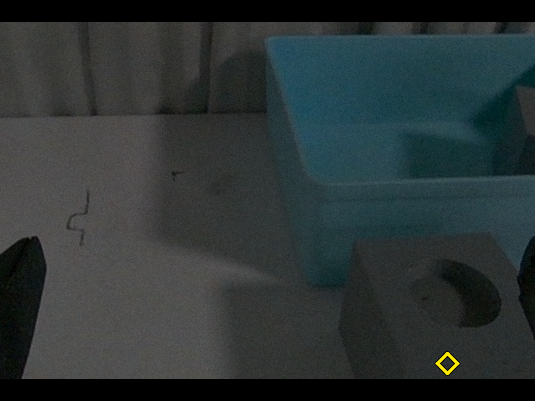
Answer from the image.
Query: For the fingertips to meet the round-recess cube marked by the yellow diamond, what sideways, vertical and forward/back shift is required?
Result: 103 millimeters to the right, 174 millimeters down, 108 millimeters forward
